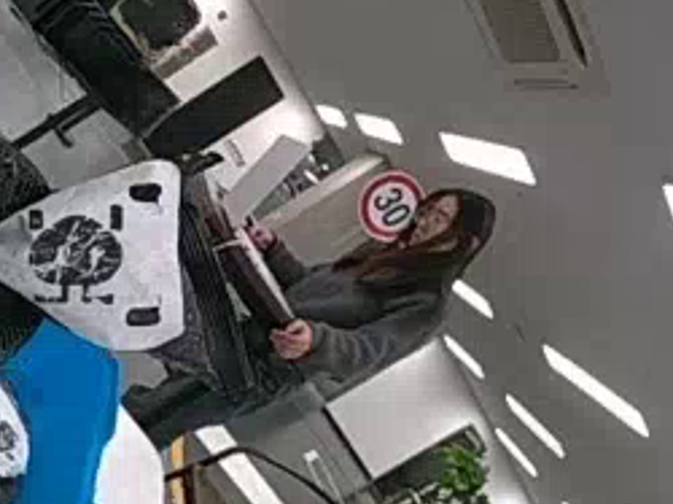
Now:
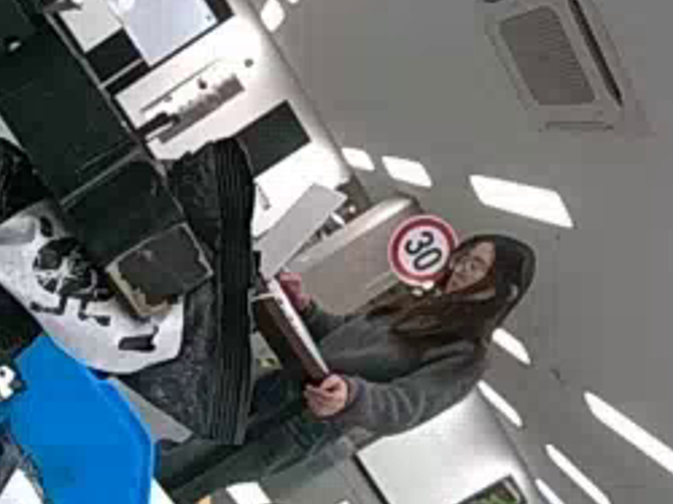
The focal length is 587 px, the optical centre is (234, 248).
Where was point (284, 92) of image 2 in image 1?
[257, 47]
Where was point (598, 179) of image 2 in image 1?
[562, 138]
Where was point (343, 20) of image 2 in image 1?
out of view
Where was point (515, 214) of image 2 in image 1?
[481, 171]
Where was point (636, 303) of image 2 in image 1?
[593, 258]
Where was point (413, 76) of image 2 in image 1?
[386, 33]
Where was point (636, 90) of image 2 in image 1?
[599, 49]
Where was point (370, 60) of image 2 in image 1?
[344, 15]
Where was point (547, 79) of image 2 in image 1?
[517, 37]
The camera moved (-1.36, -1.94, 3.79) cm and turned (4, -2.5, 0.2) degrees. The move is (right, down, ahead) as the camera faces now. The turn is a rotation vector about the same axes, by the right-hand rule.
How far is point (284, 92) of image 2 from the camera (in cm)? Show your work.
Same point in image 1: (257, 47)
Lens distortion: small
Corrected for the turn = (257, 47) rotated by (-4, 2.5, -0.2) degrees = (281, 91)
Parallax in x = 281 - 284 = -3 px, too small to triangulate
Estimated depth ≈ 730.6 cm
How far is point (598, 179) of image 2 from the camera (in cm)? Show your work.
Same point in image 1: (562, 138)
Lens distortion: small
Corrected for the turn = (562, 138) rotated by (-4, 2.5, -0.2) degrees = (592, 176)
Parallax in x = 592 - 598 = -6 px, too small to triangulate
Estimated depth ≈ 331.4 cm
